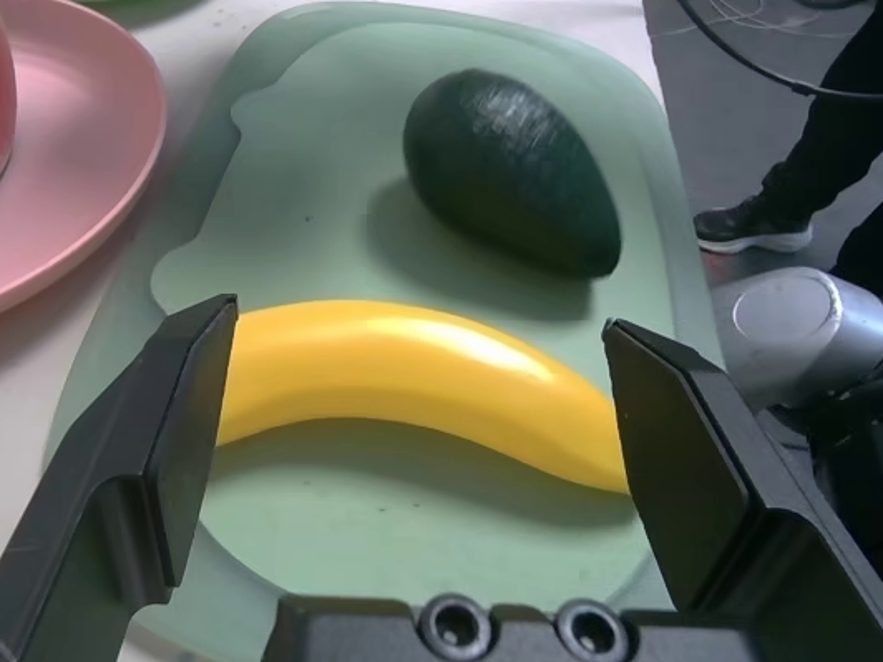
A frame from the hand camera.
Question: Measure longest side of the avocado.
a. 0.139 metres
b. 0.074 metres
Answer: b

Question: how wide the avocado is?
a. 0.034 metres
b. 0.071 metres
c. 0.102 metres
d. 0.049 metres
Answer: d

